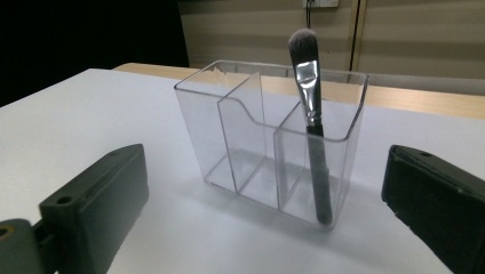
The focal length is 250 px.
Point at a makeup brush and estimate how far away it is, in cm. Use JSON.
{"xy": [302, 43], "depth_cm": 17.4}
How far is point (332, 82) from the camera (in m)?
0.18
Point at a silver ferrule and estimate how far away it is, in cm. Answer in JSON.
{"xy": [307, 70], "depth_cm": 17.7}
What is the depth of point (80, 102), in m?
0.44
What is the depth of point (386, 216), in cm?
18.8
